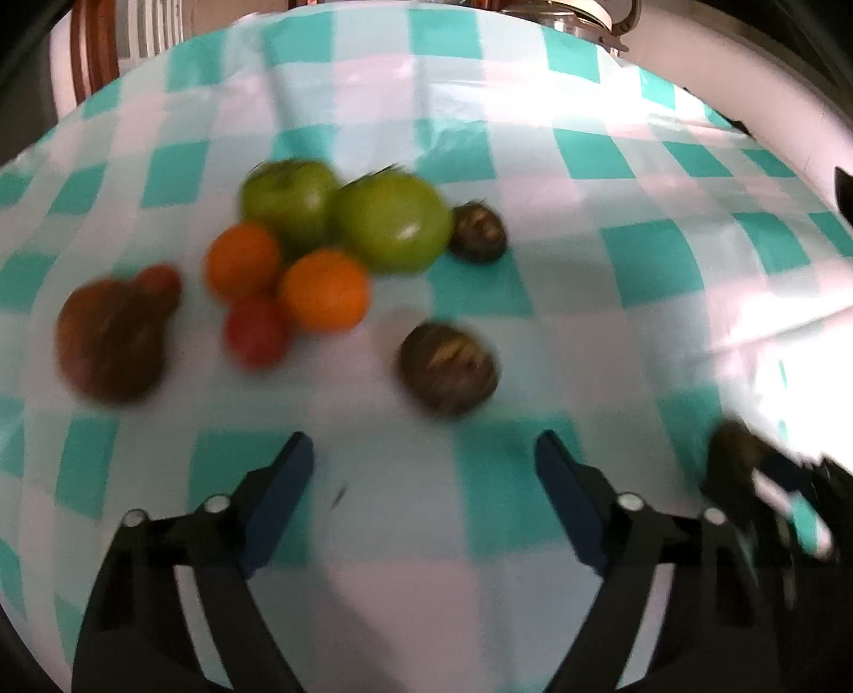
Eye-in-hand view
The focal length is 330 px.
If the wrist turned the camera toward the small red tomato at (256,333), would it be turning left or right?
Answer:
left
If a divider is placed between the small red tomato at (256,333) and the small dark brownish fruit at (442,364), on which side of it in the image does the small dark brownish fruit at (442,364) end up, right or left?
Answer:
right
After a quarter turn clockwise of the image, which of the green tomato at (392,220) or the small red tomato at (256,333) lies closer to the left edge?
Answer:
the small red tomato
